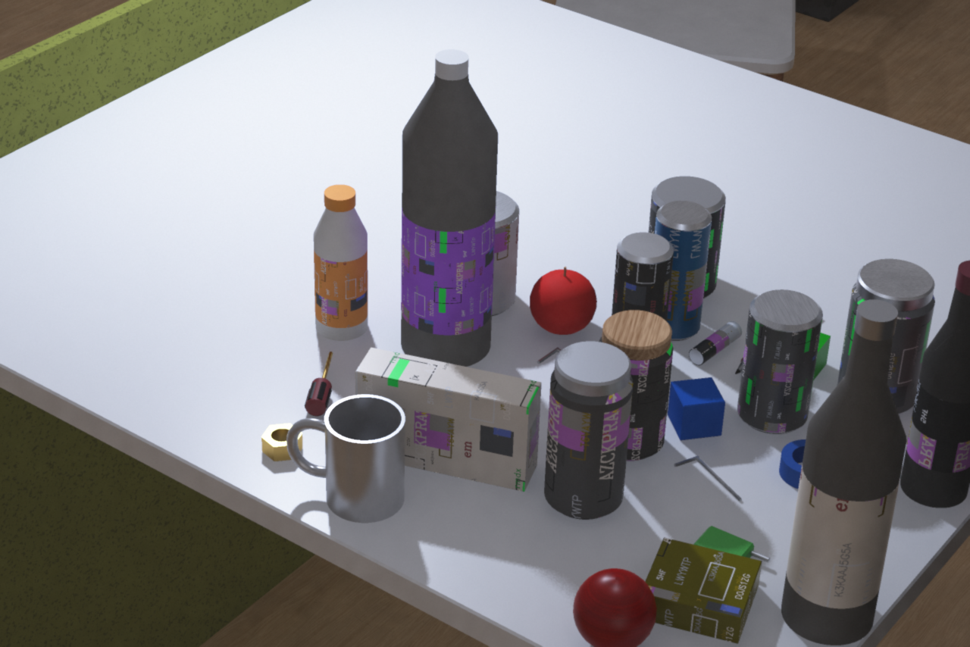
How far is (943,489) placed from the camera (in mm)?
1766

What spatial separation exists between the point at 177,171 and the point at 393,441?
647 millimetres

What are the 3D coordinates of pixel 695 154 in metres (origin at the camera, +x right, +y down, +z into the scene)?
(0.240, -0.193, 2.295)

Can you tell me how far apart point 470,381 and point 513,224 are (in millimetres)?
255

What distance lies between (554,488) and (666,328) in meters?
0.174

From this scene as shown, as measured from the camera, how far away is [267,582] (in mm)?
3026

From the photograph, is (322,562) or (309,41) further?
(322,562)

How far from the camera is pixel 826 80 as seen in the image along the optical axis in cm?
448.6

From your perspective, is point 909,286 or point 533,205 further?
point 533,205

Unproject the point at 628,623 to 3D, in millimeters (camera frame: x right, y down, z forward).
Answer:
(112, 235, 1575)

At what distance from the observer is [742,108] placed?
2390 millimetres

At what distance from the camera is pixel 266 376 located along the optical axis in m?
1.914

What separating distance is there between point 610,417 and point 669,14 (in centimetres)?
211.1

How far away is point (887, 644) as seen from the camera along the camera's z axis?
2.979 metres

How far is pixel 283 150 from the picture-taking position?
227.5cm

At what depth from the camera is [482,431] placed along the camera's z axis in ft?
5.764

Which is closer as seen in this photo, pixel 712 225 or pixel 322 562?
pixel 712 225
